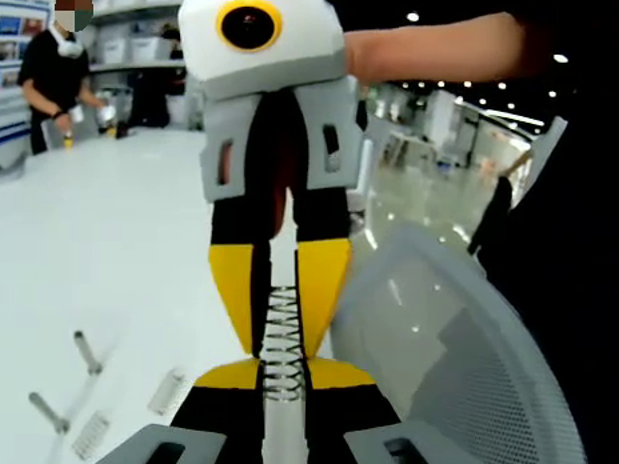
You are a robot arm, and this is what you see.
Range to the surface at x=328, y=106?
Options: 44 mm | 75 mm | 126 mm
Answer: 126 mm
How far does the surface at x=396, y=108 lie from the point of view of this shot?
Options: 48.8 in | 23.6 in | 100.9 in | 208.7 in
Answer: 208.7 in
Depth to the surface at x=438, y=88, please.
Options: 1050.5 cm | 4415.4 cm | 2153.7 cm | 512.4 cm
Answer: 512.4 cm
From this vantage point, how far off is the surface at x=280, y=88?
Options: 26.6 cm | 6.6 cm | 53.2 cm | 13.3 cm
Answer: 13.3 cm
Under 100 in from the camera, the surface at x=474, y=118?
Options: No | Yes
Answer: No
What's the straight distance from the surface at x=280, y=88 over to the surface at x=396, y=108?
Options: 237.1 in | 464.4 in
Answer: 237.1 in
